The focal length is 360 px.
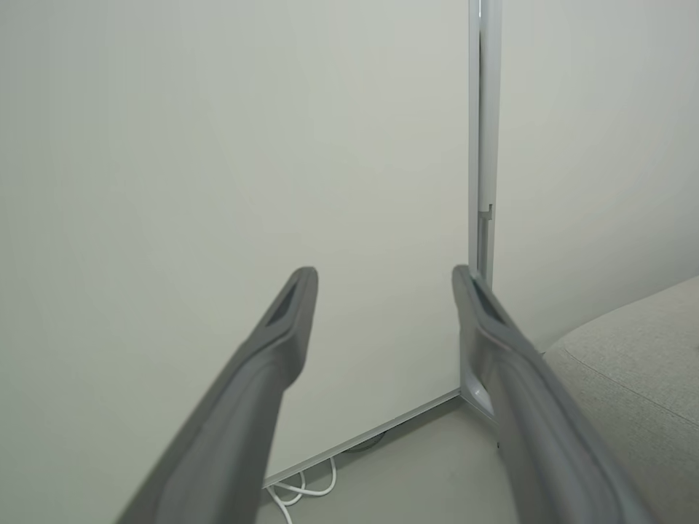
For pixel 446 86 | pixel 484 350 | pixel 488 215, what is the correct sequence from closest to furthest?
pixel 484 350 → pixel 446 86 → pixel 488 215

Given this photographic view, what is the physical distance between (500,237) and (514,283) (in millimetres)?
131

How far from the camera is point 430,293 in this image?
716mm

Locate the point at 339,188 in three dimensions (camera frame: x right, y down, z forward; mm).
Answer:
(-15, -122, 591)

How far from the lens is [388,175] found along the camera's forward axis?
0.616 meters

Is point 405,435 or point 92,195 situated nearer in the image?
point 92,195

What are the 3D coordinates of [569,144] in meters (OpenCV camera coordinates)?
(0.512, -0.275, 0.756)

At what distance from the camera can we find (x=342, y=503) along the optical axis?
26.95 inches

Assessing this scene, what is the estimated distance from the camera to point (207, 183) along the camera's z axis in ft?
1.700

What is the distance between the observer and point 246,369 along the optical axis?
77mm

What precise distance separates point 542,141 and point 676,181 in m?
0.631

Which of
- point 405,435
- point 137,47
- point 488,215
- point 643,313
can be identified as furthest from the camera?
point 405,435

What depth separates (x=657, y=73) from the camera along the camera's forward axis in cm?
80.3

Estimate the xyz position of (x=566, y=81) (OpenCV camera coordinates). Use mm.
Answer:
(473, -397, 704)

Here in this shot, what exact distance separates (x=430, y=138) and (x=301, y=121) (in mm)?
238

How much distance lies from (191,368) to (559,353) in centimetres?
56.2

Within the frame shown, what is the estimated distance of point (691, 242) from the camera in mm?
1081

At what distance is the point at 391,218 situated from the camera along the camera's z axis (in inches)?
25.18

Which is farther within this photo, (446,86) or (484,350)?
(446,86)

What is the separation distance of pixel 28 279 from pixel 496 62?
0.804 meters

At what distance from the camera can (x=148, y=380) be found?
0.554 m

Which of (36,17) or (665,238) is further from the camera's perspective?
(665,238)

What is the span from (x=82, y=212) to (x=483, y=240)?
0.680 metres
